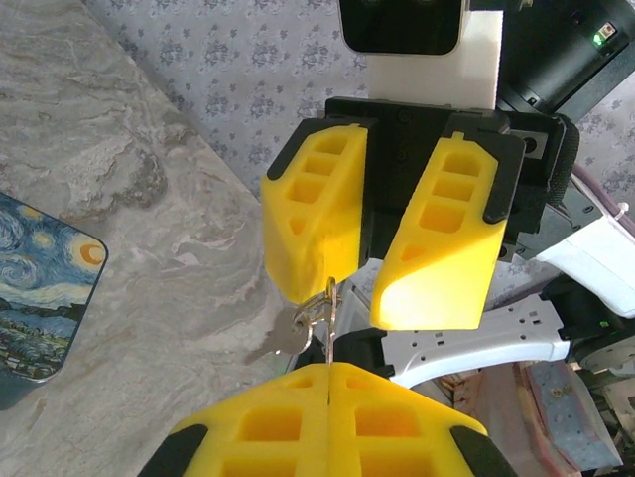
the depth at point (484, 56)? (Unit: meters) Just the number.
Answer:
0.132
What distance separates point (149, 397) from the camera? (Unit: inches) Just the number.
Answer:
15.0
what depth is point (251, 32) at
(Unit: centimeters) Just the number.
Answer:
64.0
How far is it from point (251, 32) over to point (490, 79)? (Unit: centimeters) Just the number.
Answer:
60.6
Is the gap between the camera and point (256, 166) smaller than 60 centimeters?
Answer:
No
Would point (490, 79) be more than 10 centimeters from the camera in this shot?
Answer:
Yes
